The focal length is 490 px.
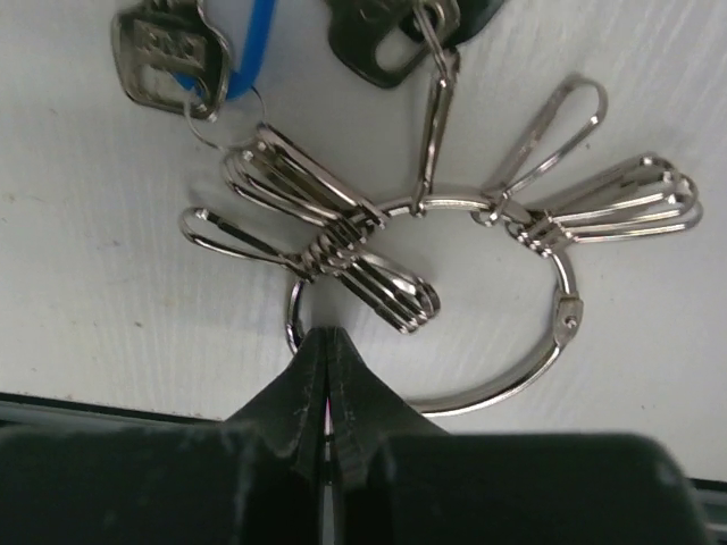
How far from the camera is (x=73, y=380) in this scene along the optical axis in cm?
16.1

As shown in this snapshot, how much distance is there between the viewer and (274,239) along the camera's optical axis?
0.132m

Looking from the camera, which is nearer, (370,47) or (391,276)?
(370,47)

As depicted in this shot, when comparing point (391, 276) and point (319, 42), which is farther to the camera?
point (391, 276)

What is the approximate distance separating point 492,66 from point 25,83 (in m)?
0.105

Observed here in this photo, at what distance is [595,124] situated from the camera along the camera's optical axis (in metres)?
0.117

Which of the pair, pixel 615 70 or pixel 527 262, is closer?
pixel 615 70

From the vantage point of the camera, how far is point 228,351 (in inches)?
6.09

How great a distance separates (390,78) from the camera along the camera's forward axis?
108 mm

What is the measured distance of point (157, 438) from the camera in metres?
0.032

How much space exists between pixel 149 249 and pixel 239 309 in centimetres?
3.1

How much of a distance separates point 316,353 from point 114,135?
71 mm

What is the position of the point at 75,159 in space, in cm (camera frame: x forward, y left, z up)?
(11.7, 7.2, 2.8)

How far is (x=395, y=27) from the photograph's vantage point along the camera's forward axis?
103 mm

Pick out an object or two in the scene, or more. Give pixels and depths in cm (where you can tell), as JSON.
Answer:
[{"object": "black tag", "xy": [384, 41], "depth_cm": 10.4}, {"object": "blue tag", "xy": [255, 45], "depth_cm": 10.3}, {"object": "keyring", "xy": [529, 363]}]

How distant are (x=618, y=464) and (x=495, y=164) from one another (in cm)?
9.8

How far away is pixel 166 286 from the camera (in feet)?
0.458

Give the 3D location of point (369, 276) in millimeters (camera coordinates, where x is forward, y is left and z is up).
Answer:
(136, -1, -1)
